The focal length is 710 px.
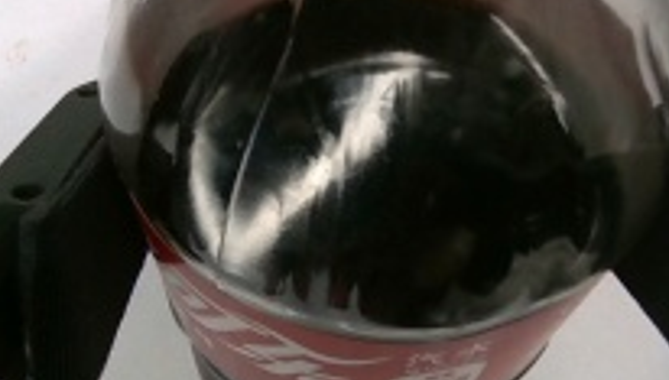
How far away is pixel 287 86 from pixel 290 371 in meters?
0.035

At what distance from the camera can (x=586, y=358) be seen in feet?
0.683

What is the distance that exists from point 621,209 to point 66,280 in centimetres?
6.1

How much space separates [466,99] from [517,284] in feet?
0.065

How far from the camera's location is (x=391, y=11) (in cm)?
6.4

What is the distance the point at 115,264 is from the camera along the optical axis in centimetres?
9.1

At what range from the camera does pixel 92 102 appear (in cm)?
9.4

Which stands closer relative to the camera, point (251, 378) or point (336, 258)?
point (336, 258)

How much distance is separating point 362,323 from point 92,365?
0.035 m

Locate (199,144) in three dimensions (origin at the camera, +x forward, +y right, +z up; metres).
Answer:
(0.070, -0.014, 0.005)

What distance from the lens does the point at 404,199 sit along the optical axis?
0.067 m

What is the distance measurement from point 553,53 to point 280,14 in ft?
0.087

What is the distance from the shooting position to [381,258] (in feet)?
0.226

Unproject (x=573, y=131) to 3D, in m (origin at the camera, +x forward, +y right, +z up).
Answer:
(0.070, 0.024, 0.006)

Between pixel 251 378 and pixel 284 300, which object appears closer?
pixel 284 300

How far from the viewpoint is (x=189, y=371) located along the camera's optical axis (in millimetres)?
200

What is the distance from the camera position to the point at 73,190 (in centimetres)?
7.8

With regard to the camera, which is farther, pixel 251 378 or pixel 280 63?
pixel 251 378

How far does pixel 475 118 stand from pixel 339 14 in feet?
0.053

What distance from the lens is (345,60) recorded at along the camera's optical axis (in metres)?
0.065

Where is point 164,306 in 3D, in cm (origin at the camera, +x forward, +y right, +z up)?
(20.8, -5.0, -3.3)
